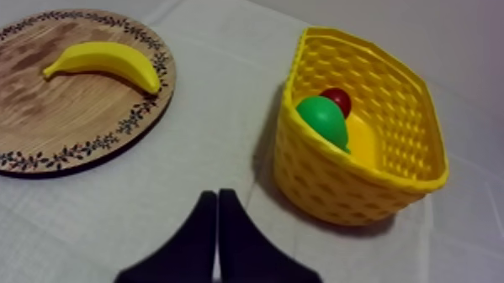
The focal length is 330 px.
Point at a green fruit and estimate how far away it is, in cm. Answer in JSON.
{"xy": [323, 118], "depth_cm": 33.5}
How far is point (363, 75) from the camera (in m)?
0.401
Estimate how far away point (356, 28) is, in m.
0.581
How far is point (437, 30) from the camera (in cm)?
52.5
